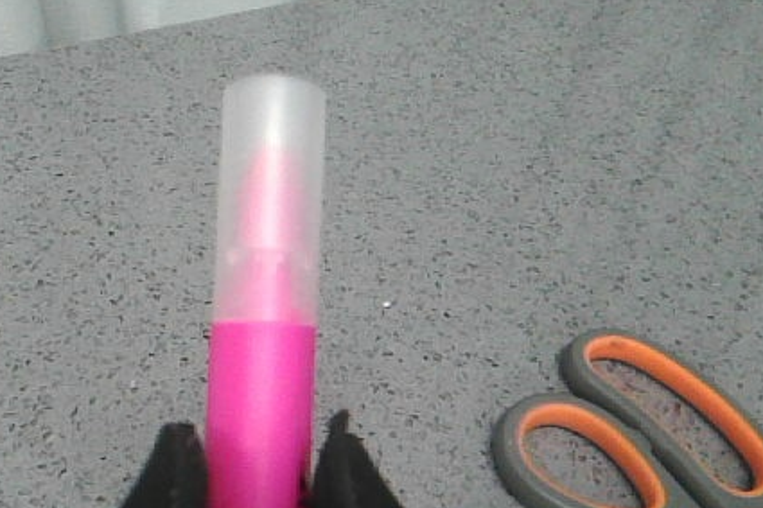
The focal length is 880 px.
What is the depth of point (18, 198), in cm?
33.6
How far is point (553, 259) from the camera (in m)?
0.332
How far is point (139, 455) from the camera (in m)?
0.260
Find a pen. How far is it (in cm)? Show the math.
Location: (259, 386)
Opposite edges: (208, 390), (312, 396)
Apparent size = sqrt((312 - 208)^2 + (396 - 390)^2) = 104 px
Physical size: about 1.3 cm
Depth = focal length * physical size / apparent size = 880 * 1.3 / 104 = 11.0 cm
